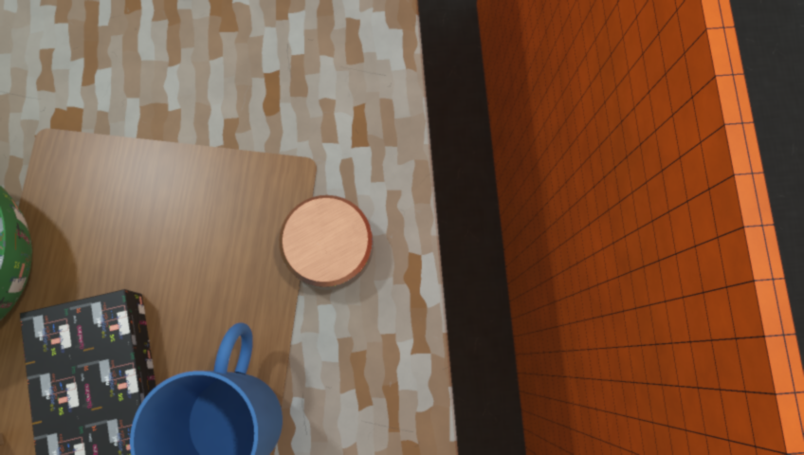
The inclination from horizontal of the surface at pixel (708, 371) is 90°.
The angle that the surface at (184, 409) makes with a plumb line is 2°.
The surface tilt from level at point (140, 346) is 90°.
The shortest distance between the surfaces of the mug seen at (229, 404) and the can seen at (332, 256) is 6.1 cm.
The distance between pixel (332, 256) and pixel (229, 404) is 16.3 cm.
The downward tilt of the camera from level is 78°.
